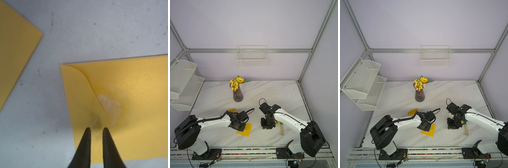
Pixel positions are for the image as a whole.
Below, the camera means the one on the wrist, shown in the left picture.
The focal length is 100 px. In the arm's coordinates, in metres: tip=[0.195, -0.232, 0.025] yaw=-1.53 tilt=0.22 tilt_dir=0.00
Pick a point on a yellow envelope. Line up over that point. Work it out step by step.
Yellow envelope: at (143, 112)
Spot straight below the gripper: (98, 126)
Gap right in the picture ≈ 0.046 m
Gap up in the picture ≈ 0.014 m
Picture right, in the arm's axes = (cos(yaw), sin(yaw)) = (cos(-1.53), sin(-1.53)) = (0.041, -0.999)
Picture up, in the arm's axes = (-sin(yaw), cos(yaw)) = (0.999, 0.041)
Move = gap right × picture right + gap up × picture up = 0.046 × (0.041, -0.999) + 0.014 × (0.999, 0.041) = (0.016, -0.045) m
Target = tip + move = (0.195, -0.232) + (0.016, -0.045) = (0.211, -0.277) m
Distance to move = √(0.016² + (-0.045)²) = 0.048 m
Already lined up (within 0.02 m)? 0.048 ≥ 0.02, so no
